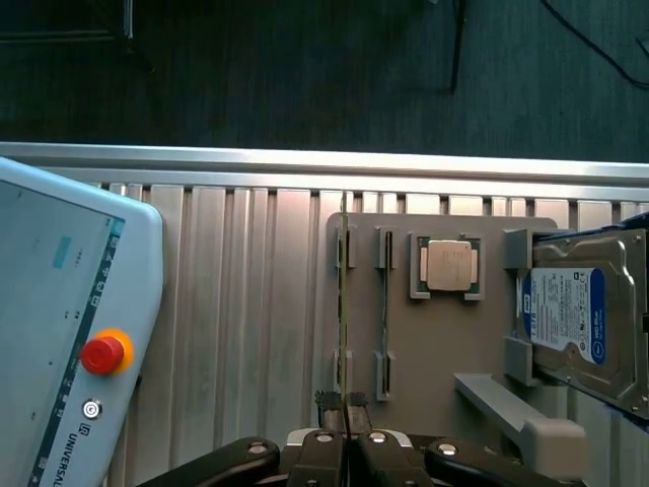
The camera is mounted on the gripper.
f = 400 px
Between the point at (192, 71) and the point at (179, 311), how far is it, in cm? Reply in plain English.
That's roughly 108.4 cm.
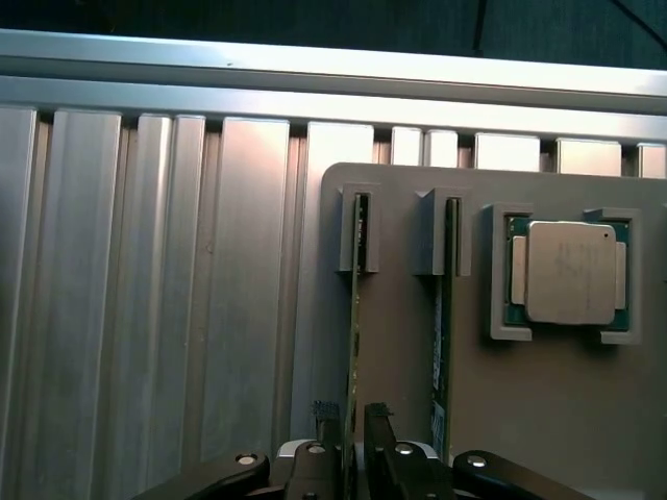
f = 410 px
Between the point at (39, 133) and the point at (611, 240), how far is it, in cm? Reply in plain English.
That's roughly 26.2 cm.
